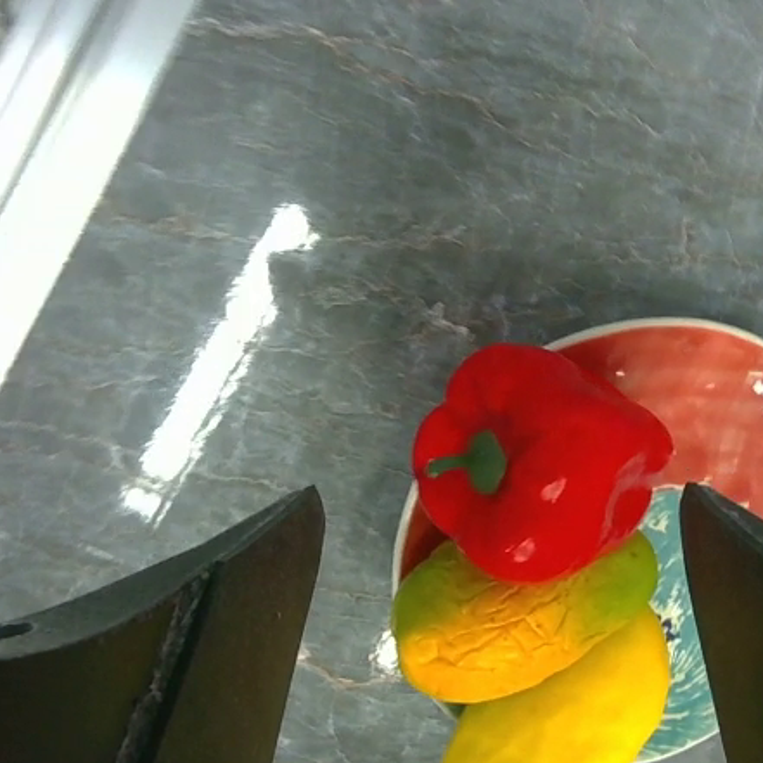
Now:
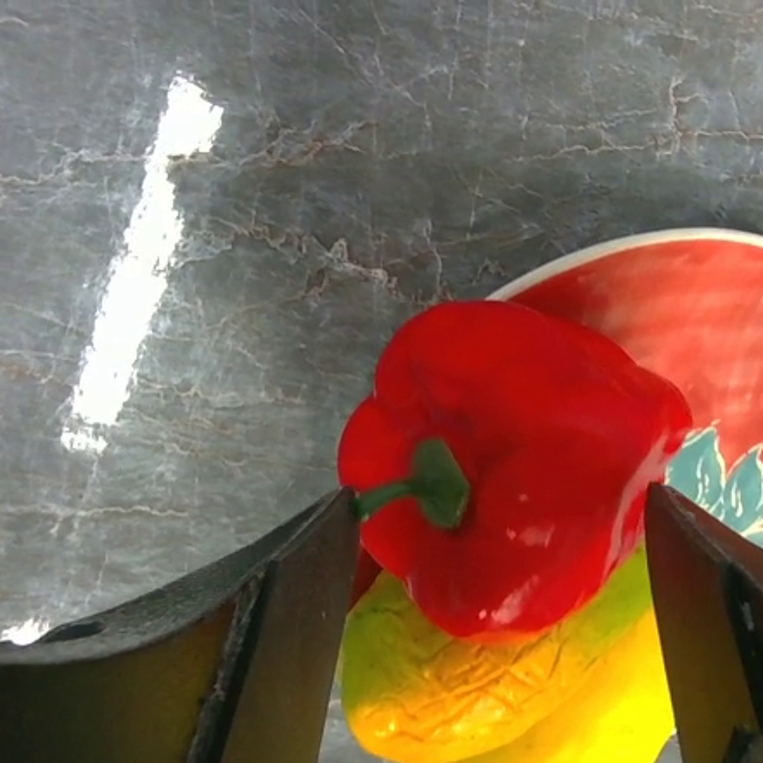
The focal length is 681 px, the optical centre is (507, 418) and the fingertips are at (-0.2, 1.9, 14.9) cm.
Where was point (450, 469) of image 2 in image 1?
[494, 453]
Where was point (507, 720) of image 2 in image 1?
[520, 662]
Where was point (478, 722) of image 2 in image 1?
[498, 656]
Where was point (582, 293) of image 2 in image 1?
[607, 358]
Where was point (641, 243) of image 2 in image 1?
[651, 324]
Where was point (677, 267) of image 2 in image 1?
[679, 347]
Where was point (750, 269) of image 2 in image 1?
[734, 354]
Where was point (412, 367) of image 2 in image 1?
[473, 382]
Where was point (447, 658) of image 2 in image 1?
[480, 601]
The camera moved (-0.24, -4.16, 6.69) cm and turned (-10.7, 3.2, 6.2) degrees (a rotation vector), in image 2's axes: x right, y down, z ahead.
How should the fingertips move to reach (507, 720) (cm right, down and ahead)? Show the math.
Match in image 1: (520, 662)
Lens distortion: small
Without the rotation = (520, 662) rotated by (10.7, -3.2, -6.2) degrees = (501, 525)
Shift in y = 525 - 720 = -195 px
Pixels from centre = 525 - 418 = 107 px
Depth = (focal length * move down - pixels from centre * move ahead) / shift = (681 * (-4.16) - 107 * 6.69) / (-195) = (-2832.96 - 715.83) / (-195) = -3548.79 / (-195) = 18.2 cm
Right of the camera = (x - centre x) * depth / focal length = (507 - 507) * 18.2 / 681 = 0.0 cm
Down from the camera = (y - centre y) * depth / focal length = (720 - 418) * 18.2 / 681 = 8.1 cm
Offset = (right, down, depth) - fingertips = (0.0, 8.1, 18.2) - (-0.2, 1.9, 14.9) = (0.2, 6.2, 3.3) cm
If I closed now, would that point be between the fingertips? no
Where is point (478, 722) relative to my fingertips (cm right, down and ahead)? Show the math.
Match in image 1: (498, 656)
Lens distortion: small
Without the rotation = (498, 656) rotated by (10.7, -3.2, -6.2) degrees = (479, 523)
Shift in y = 523 - 722 = -199 px
Pixels from centre = 523 - 418 = 105 px
Depth = (focal length * move down - pixels from centre * move ahead) / shift = (681 * (-4.16) - 105 * 6.69) / (-199) = (-2832.96 - 702.45) / (-199) = -3535.41 / (-199) = 17.8 cm
Right of the camera = (x - centre x) * depth / focal length = (478 - 507) * 17.8 / 681 = -0.8 cm
Down from the camera = (y - centre y) * depth / focal length = (722 - 418) * 17.8 / 681 = 7.9 cm
Offset = (right, down, depth) - fingertips = (-0.8, 7.9, 17.8) - (-0.2, 1.9, 14.9) = (-0.6, 6.0, 2.9) cm
If I closed now, would that point be between the fingertips? no
